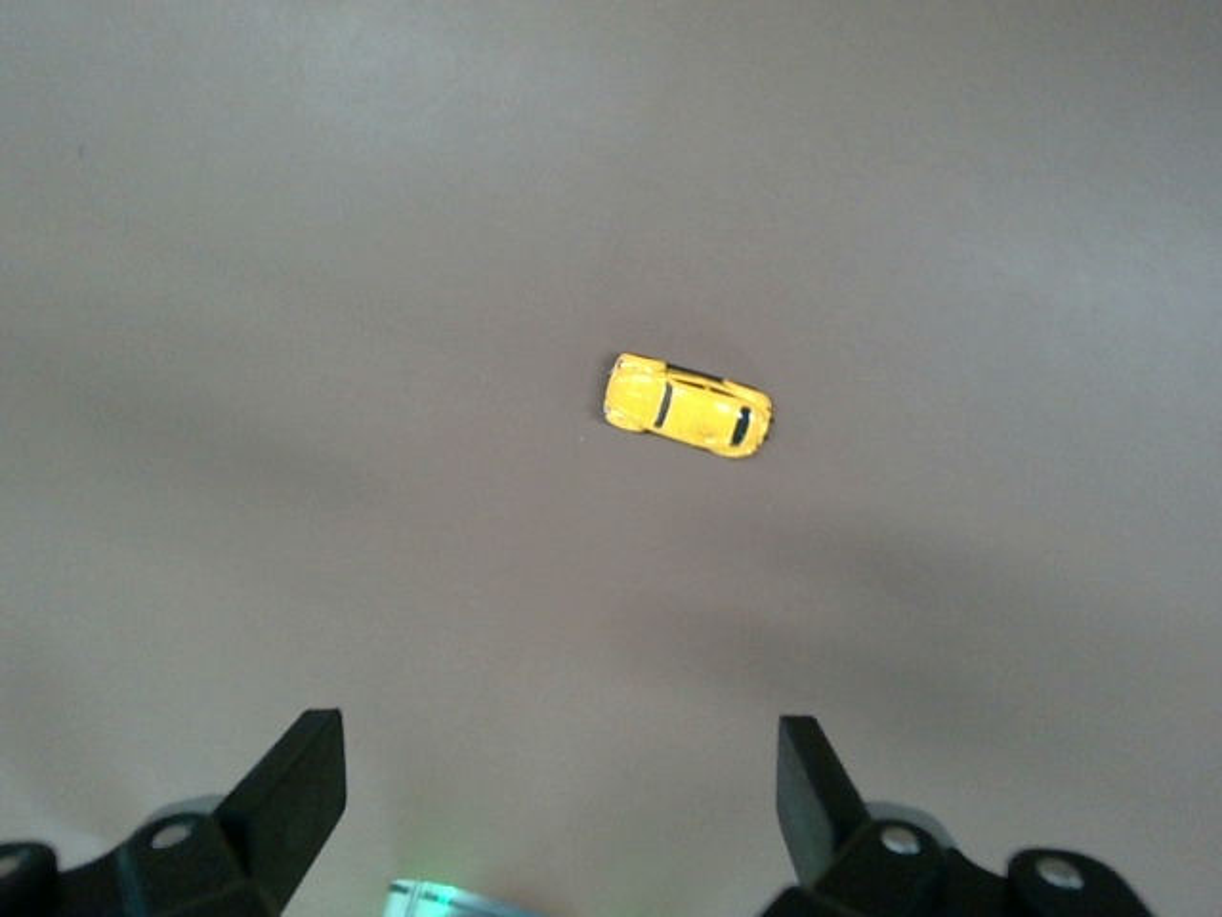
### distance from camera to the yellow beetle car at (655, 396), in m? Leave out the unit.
0.452

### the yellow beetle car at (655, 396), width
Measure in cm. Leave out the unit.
4.3

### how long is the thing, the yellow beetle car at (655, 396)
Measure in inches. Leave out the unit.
4.1

